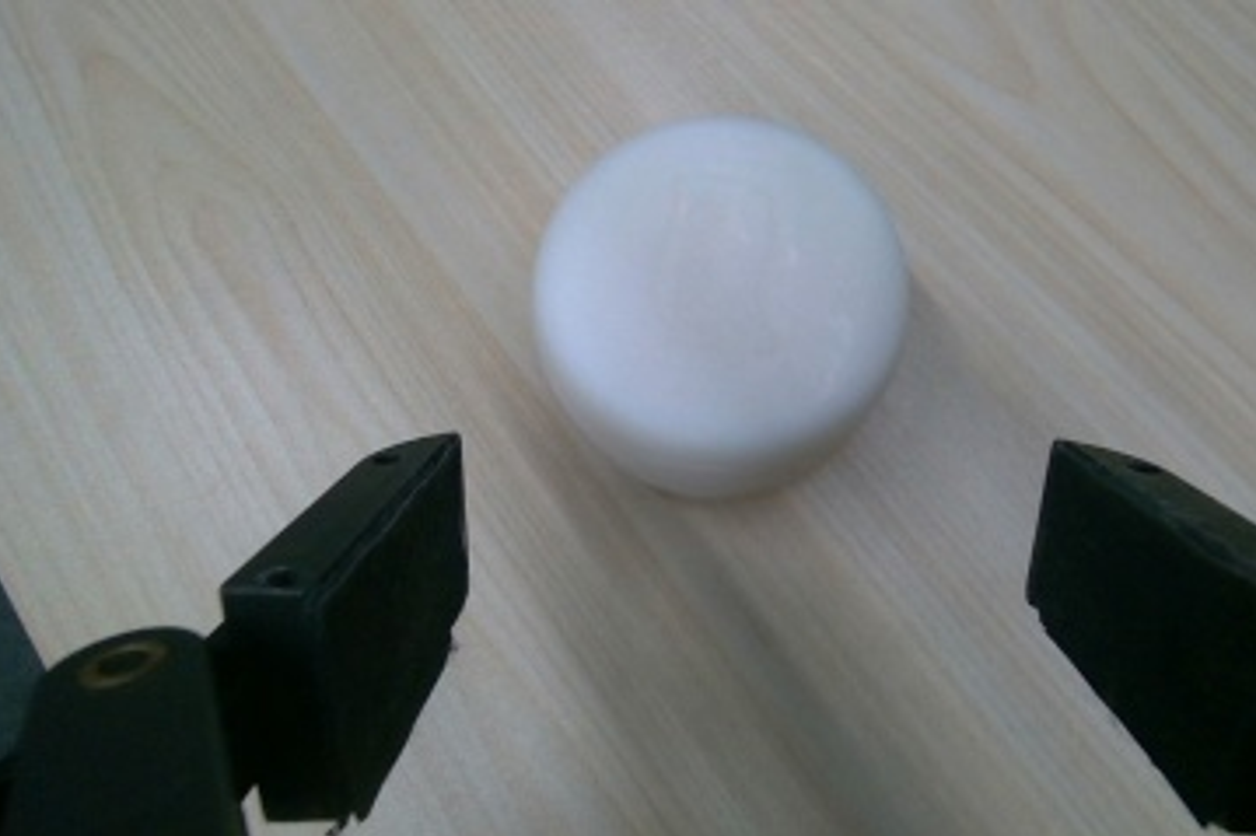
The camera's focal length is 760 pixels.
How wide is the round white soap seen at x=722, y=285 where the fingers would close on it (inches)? 2.6
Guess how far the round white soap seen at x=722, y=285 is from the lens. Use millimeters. 124
